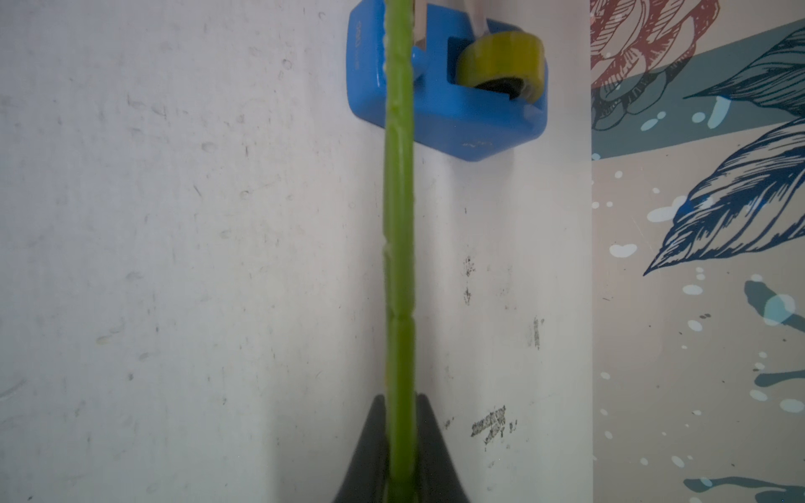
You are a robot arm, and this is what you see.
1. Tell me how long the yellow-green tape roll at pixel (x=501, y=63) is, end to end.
about 4.2 cm
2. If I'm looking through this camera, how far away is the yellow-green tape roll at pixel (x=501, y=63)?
about 13.6 cm
